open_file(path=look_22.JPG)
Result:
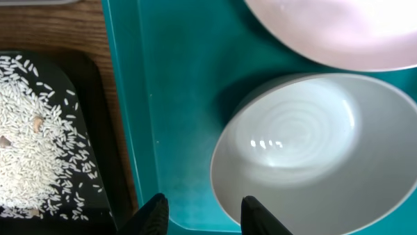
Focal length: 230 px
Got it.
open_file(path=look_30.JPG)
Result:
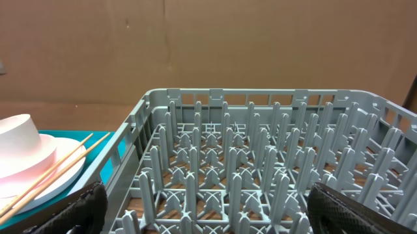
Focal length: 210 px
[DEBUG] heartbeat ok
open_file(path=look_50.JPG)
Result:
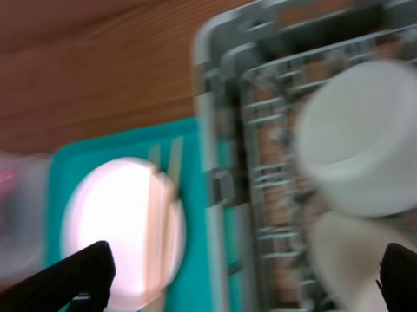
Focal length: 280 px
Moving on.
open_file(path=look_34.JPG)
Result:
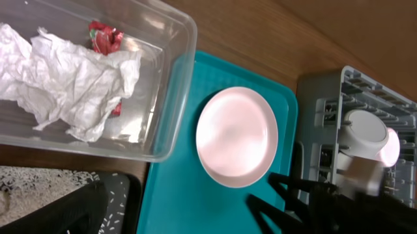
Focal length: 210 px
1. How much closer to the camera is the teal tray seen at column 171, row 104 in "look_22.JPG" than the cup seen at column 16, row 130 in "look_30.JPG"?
121 millimeters
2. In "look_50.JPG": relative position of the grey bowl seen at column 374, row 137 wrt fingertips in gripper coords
Right: 76 millimeters, up: 11 millimeters, forward: 84 millimeters
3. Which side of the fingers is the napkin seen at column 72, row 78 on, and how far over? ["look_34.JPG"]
Left: 165 millimeters
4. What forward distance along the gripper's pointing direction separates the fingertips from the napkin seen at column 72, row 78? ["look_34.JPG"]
177 millimeters
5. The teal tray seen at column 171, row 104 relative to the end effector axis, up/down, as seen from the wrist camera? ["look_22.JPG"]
Up: 13 millimeters
